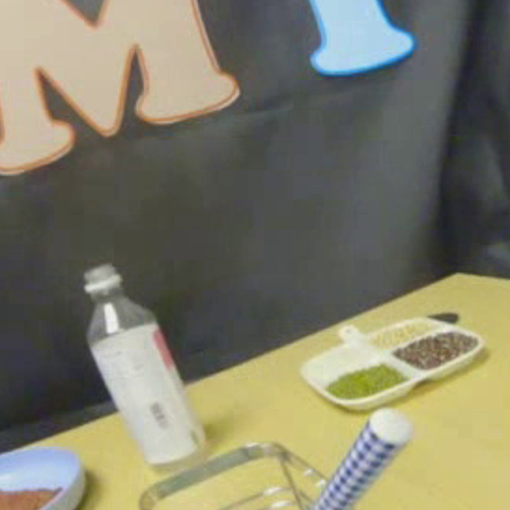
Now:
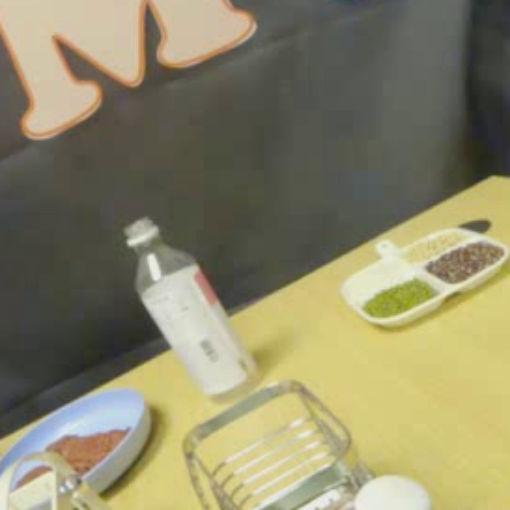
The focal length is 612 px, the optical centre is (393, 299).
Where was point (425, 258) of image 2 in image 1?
[392, 345]
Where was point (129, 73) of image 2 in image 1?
[106, 121]
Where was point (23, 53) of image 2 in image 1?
[3, 80]
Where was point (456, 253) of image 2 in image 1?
[426, 341]
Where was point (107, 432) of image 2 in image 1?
[35, 490]
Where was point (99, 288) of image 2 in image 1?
[41, 342]
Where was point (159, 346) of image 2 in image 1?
[101, 409]
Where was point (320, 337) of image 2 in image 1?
[277, 414]
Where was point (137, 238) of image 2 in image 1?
[96, 284]
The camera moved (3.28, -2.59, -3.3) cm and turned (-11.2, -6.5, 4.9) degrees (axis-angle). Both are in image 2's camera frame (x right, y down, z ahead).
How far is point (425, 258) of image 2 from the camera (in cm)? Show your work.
Match in image 1: (392, 345)
Lens distortion: too large to triangulate
Depth ≈ 69.0 cm
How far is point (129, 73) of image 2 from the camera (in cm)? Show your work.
Match in image 1: (106, 121)
Lens distortion: too large to triangulate
Depth ≈ 72.7 cm
